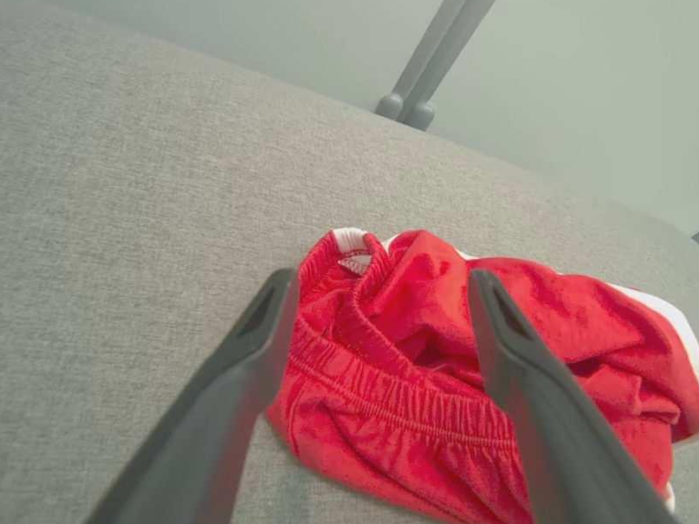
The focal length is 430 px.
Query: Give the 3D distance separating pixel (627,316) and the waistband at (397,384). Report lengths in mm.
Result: 112 millimetres
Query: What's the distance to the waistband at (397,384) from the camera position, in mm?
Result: 174 millimetres
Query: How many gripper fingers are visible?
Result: Two
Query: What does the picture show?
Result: A crumpled red and white garment lies on a grey fabric-like surface, with two grey gripper fingers in front of it.
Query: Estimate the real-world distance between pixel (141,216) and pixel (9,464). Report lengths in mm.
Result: 110 millimetres
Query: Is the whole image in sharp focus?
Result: No, the near gripper fingers are blurry while the cloth is fairly sharp.
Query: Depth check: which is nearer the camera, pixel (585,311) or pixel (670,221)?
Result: pixel (585,311)
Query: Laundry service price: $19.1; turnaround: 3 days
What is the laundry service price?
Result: $19.1
